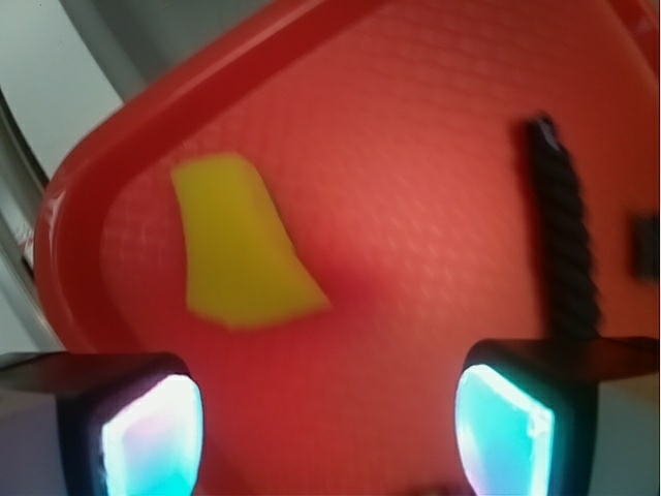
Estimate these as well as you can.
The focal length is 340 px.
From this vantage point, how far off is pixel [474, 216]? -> ~6.4 inches
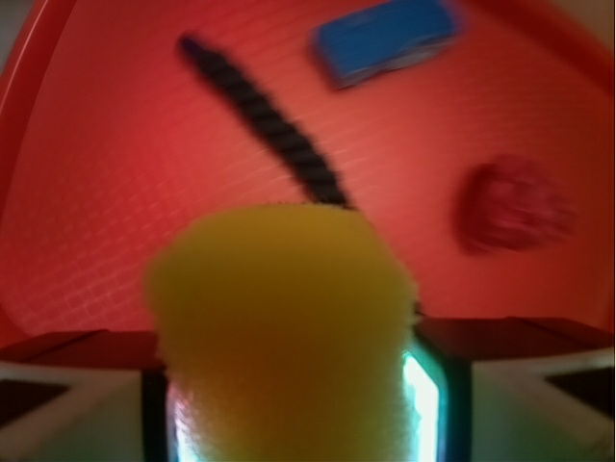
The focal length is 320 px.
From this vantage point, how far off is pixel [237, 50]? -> ~7.1 inches
